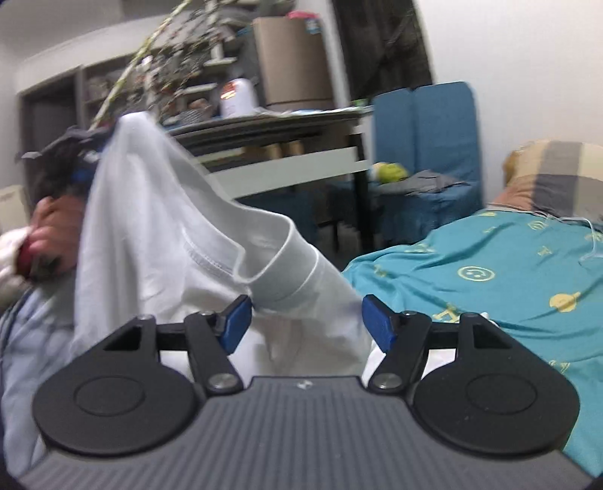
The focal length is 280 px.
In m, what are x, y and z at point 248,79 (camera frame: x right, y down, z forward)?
(-0.507, -1.341, 2.146)

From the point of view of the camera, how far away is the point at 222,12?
1.839 meters

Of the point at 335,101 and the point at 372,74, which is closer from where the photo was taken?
the point at 372,74

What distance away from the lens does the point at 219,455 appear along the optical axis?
0.115 feet

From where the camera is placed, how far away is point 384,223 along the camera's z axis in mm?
1281

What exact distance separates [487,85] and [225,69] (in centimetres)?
207.0

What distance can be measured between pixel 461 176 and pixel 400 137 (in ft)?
1.378

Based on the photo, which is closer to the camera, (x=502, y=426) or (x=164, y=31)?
(x=502, y=426)

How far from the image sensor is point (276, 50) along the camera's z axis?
1.804 m

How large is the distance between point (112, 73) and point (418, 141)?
122.40 inches

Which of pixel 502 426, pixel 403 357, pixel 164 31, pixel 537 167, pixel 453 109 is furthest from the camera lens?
pixel 164 31

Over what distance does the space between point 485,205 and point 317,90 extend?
1511 millimetres

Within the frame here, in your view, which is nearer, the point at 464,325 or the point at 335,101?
the point at 464,325

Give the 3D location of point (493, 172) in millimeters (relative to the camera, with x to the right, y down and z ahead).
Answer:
(932, -305, 1154)

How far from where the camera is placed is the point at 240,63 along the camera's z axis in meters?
2.169

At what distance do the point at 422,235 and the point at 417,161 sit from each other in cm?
50.9

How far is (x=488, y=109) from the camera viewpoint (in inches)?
41.91

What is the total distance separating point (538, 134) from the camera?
0.857m

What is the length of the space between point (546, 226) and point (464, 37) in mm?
1066

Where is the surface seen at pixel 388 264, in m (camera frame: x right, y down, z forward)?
(0.183, 0.069, 0.605)

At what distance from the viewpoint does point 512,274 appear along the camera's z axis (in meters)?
0.457

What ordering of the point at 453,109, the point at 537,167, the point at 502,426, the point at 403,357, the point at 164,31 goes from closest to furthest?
the point at 502,426 < the point at 403,357 < the point at 537,167 < the point at 453,109 < the point at 164,31

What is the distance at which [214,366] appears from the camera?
2.44 inches
